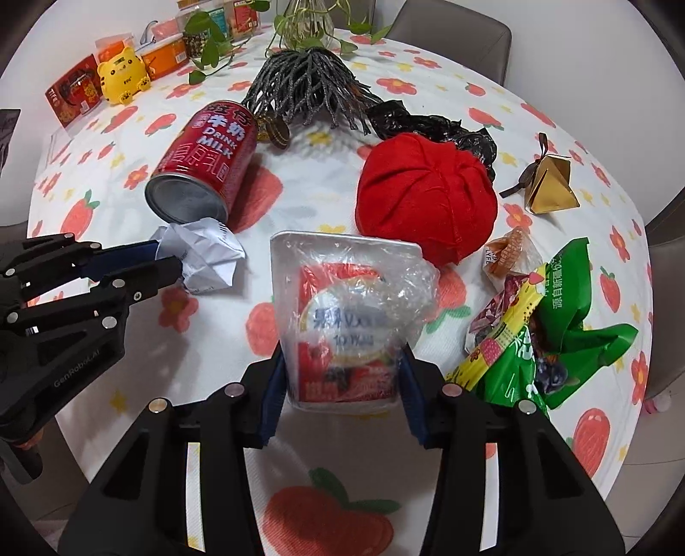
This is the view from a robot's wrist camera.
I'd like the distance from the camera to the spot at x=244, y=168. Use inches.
Approximately 6.8 inches

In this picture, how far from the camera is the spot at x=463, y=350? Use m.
Approximately 0.148 meters

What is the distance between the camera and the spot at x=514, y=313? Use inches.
Approximately 4.0 inches

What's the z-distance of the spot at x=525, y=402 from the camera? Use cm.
Approximately 6.3 centimeters

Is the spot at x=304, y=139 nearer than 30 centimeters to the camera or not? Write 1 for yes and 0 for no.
1

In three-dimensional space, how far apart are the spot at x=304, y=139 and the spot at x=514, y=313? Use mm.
Approximately 219 millimeters

